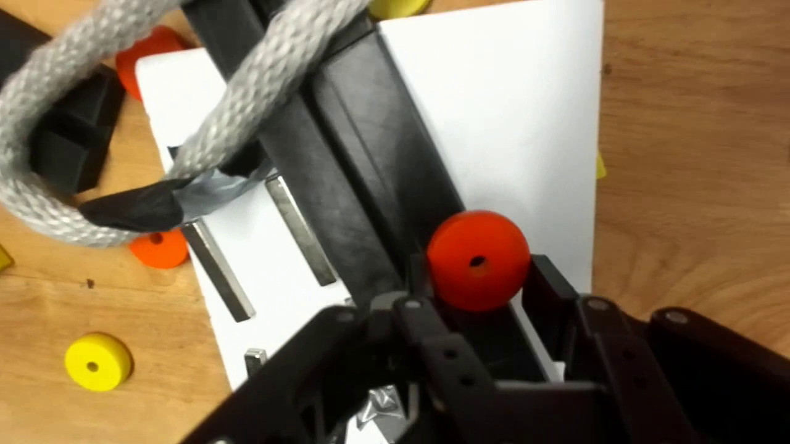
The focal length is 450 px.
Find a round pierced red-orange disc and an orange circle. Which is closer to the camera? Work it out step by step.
Round pierced red-orange disc: pixel (478, 248), depth ≈ 15.5 cm
Orange circle: pixel (163, 42), depth ≈ 20.7 cm
Compare the depths: 15.5 < 20.7
Closer to the camera: round pierced red-orange disc
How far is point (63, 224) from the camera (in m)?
0.229
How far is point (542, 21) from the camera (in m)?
0.179
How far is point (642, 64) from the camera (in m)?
0.200
